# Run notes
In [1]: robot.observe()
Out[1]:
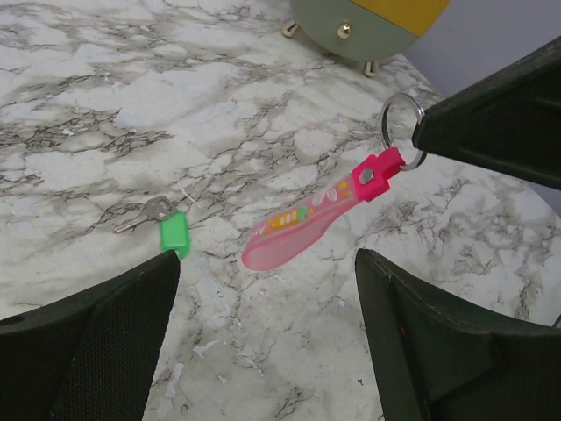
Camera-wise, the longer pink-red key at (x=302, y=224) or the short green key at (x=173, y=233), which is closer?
the longer pink-red key
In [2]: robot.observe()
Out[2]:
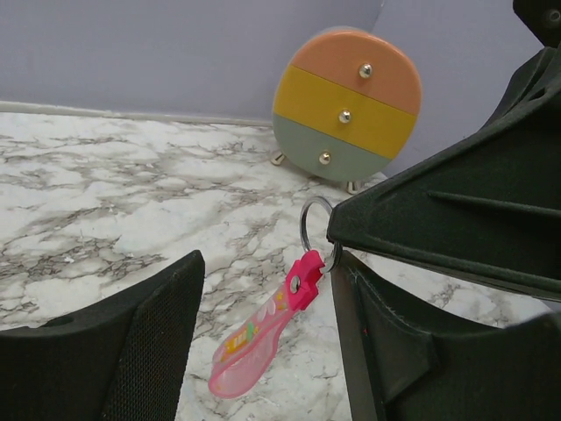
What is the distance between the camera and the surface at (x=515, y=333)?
around 0.038 meters
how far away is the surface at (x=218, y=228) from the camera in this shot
around 0.441 meters
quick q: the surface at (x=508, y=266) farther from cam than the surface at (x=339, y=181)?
nope
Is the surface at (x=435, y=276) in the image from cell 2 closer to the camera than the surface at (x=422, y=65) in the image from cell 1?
yep
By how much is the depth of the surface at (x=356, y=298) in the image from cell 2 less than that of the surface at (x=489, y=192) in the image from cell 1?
0.426 meters
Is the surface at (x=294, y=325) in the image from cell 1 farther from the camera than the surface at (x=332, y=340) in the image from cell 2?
nope
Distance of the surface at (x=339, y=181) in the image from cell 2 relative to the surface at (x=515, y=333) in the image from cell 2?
around 0.645 meters
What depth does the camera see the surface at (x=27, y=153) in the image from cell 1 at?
around 0.278 meters
